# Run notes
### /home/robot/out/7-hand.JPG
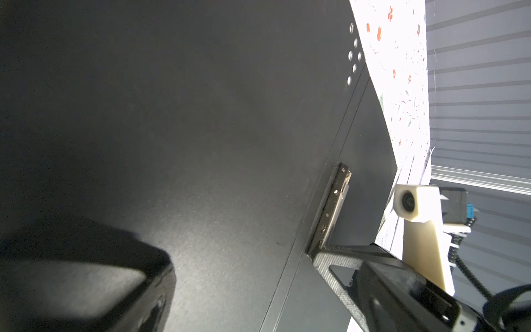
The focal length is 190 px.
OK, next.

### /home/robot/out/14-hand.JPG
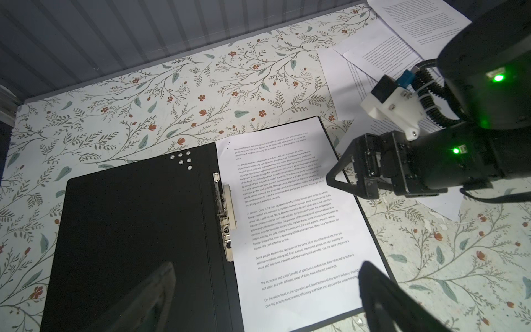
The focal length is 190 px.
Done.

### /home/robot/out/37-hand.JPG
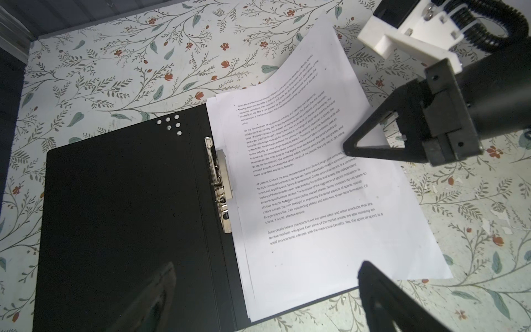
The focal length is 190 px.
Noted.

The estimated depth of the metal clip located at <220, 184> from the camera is 264 mm.
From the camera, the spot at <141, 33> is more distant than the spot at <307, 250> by 137 mm.
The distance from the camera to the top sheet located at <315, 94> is 267 mm.
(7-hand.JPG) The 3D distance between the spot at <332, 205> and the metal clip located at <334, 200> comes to 4 mm.
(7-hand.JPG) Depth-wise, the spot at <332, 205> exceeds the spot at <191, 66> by 108 mm.
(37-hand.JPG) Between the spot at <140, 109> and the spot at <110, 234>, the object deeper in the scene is the spot at <140, 109>.
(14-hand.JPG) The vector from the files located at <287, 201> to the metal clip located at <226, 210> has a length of 102 mm.
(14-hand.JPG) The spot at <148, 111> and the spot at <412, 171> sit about 476 mm from each other.
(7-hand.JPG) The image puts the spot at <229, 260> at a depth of 121 mm.
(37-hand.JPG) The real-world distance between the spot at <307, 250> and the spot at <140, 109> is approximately 344 mm.
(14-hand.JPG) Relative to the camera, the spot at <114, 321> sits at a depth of 60 mm.
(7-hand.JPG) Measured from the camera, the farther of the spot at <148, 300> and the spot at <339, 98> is the spot at <339, 98>.
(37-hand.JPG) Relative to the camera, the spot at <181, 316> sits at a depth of 229 mm.
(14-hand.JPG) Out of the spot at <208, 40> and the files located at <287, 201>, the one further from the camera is the spot at <208, 40>.
